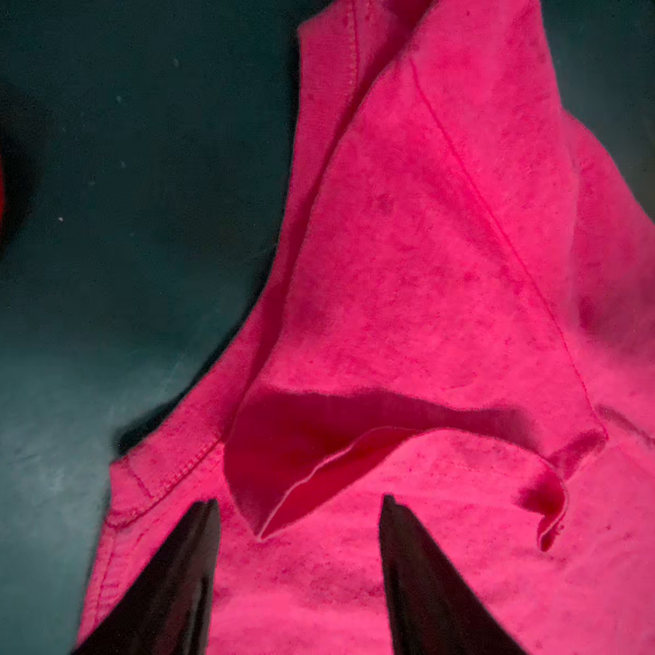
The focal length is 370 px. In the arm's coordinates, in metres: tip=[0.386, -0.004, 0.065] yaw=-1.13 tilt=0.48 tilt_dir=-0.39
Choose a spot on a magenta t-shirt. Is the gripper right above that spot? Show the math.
Magenta t-shirt: at (436, 255)
Where the gripper would land: (260, 449)
Gap right in the picture ≈ 0.077 m
Gap up in the picture ≈ 0.067 m
Picture right, in the arm's axes = (cos(yaw), sin(yaw)) = (cos(-1.13), sin(-1.13)) = (0.427, -0.904)
Picture up, in the arm's axes = (-sin(yaw), cos(yaw)) = (0.904, 0.427)
Move = gap right × picture right + gap up × picture up = 0.077 × (0.427, -0.904) + 0.067 × (0.904, 0.427) = (0.093, -0.041) m
Goal = tip + move = (0.386, -0.004) + (0.093, -0.041) = (0.479, -0.045) m
Length of the move = √(0.093² + (-0.041)²) = 0.102 m
Lined up (within 0.02 m)? 0.102 ≥ 0.02, so no
